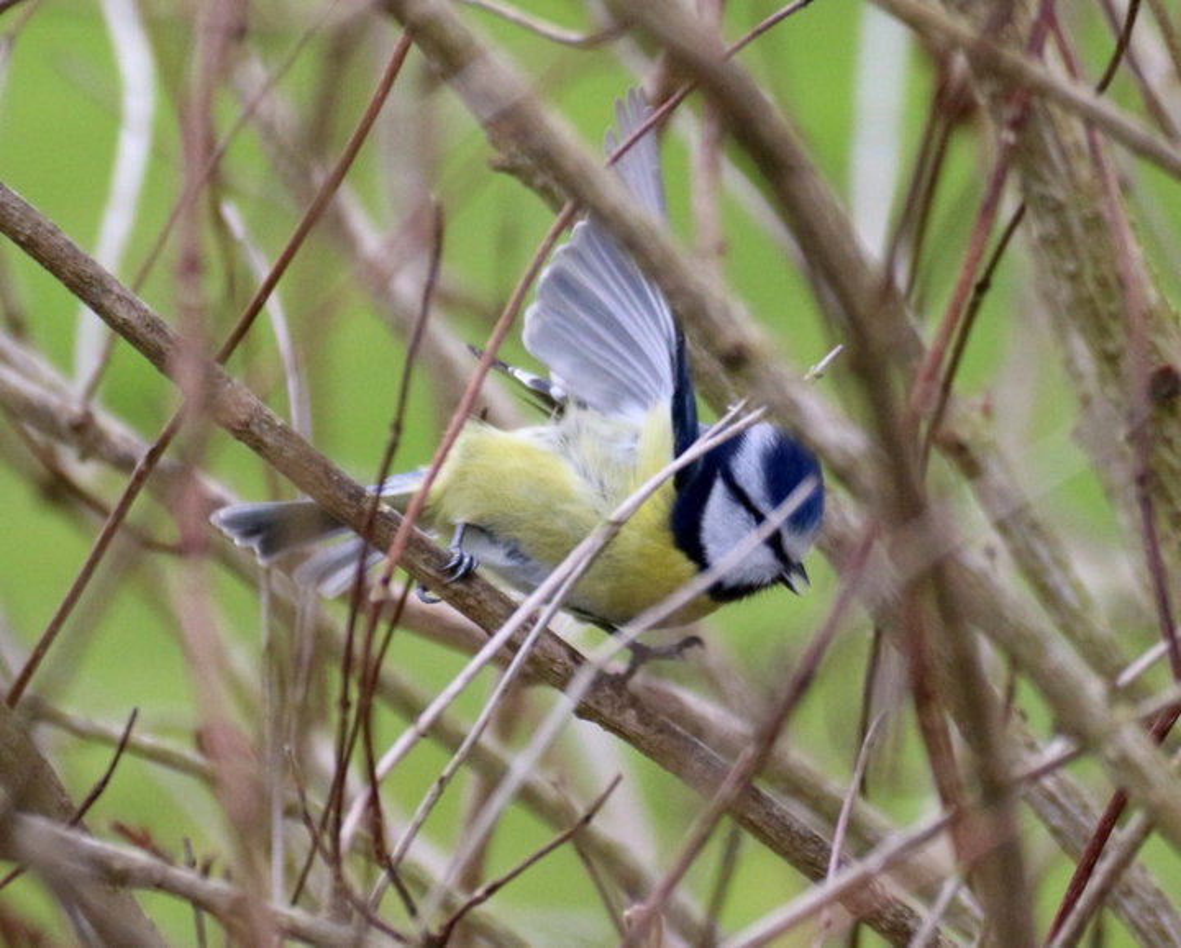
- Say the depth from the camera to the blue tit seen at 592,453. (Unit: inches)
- The depth is 19 in.
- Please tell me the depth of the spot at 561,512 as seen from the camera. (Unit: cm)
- It's about 48 cm away.
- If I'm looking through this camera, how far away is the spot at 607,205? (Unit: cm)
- Maybe 27 cm.
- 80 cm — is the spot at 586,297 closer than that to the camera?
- Yep.
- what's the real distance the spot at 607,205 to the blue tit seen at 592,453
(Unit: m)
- About 0.22 m apart.
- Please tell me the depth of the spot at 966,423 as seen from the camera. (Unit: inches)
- It's 17 in away.
